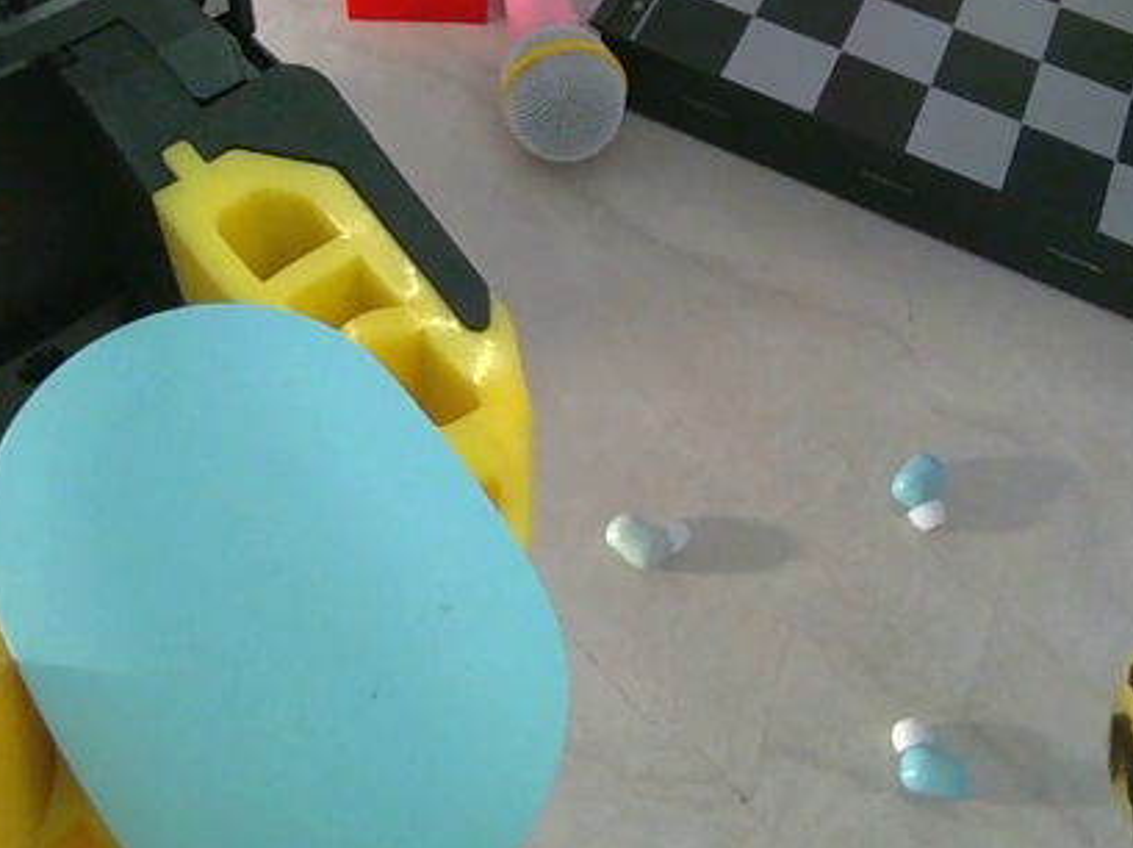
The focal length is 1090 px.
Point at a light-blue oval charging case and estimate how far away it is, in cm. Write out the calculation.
Location: (270, 633)
Edge pixels: (66, 764), (481, 487)
Size in the image = sqrt((481 - 66)^2 + (764 - 487)^2) = 499 px
Physical size: about 4.1 cm
Depth = focal length * physical size / size in the image = 1090 * 4.1 / 499 = 9.0 cm
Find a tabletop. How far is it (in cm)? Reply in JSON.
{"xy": [605, 325], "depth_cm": 42.5}
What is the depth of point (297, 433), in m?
0.099
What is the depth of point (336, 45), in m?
0.488
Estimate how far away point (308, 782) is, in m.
0.085
